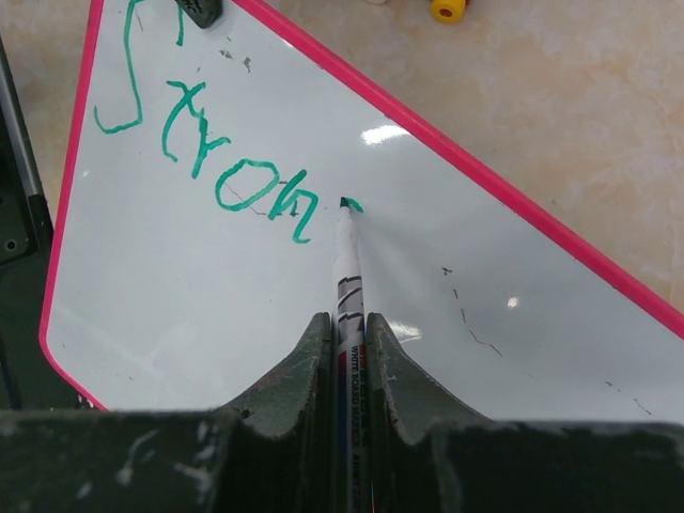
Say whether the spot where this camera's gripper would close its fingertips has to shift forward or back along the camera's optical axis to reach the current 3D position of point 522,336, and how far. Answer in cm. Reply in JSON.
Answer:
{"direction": "forward", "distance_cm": 2.1}

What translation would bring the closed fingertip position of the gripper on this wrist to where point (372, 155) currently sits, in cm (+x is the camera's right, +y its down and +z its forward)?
(0.7, -5.8, 2.0)

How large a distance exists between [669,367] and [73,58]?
19.13 inches

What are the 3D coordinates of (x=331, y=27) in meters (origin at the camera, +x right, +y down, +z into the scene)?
(-0.008, -0.197, 0.399)

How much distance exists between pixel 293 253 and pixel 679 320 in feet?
0.478

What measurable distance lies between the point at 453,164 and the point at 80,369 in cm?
29.9

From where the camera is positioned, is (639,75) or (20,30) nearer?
(639,75)

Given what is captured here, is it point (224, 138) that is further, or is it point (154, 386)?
point (154, 386)

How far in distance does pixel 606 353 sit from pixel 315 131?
133 millimetres

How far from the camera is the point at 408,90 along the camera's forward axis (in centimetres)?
38.5

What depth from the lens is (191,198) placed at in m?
0.217

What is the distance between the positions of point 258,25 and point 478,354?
0.490 feet

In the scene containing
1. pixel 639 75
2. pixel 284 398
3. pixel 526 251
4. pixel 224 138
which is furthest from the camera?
pixel 639 75

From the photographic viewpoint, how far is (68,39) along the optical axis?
1.375 feet

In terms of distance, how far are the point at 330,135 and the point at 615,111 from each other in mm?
309

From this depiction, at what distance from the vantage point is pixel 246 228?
0.209 metres

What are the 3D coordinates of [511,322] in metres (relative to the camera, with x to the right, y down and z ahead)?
(0.064, 0.025, 0.170)

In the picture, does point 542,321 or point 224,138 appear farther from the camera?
point 224,138

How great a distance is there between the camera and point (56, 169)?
40.5 cm

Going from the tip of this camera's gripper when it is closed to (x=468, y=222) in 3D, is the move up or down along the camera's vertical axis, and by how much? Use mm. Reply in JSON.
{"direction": "up", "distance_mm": 33}

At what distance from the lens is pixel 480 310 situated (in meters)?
0.173

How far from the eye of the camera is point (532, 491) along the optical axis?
0.031 metres

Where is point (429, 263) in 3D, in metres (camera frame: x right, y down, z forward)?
(0.034, 0.003, 0.176)

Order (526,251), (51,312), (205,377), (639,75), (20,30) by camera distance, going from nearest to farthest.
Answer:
(526,251)
(205,377)
(51,312)
(639,75)
(20,30)

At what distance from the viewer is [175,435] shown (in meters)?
0.034

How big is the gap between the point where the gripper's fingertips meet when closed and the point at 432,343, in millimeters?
54

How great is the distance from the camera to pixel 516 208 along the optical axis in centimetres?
15.3
